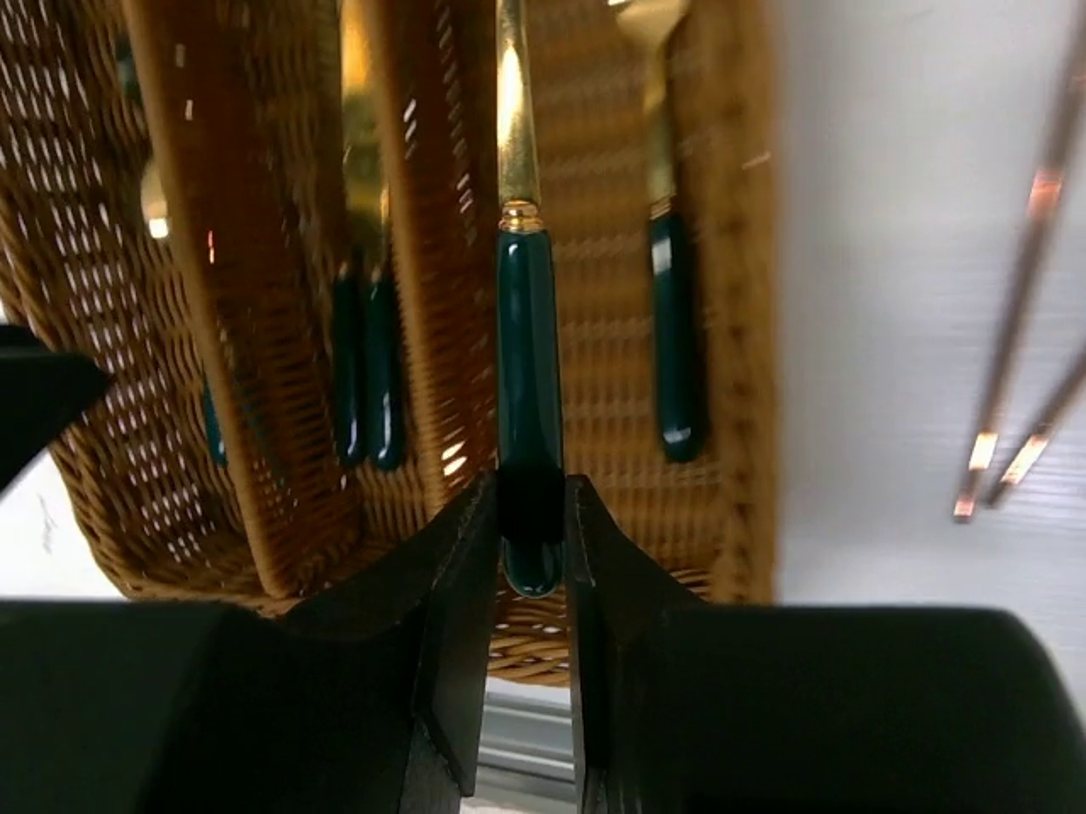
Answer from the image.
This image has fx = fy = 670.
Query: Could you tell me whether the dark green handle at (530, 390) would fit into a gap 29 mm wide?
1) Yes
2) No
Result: 1
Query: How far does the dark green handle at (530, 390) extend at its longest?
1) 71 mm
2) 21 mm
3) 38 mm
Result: 1
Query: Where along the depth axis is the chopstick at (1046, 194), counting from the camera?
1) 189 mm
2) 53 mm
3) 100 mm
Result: 1
